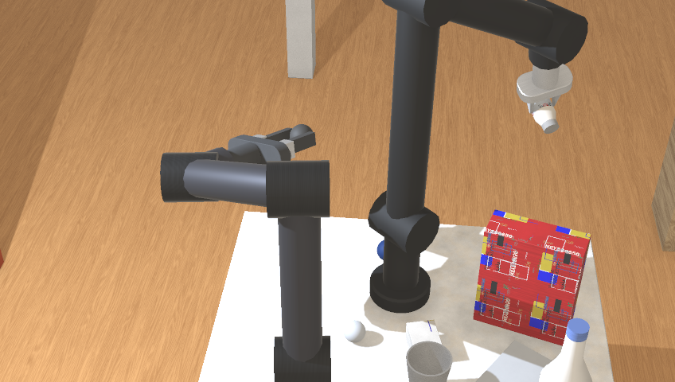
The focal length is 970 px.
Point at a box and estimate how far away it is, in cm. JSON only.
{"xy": [529, 276], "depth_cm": 165.2}
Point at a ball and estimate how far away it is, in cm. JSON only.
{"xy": [354, 331], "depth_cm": 169.7}
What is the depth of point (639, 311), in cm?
273.1
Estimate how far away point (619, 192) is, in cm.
315.4
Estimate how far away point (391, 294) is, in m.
1.767
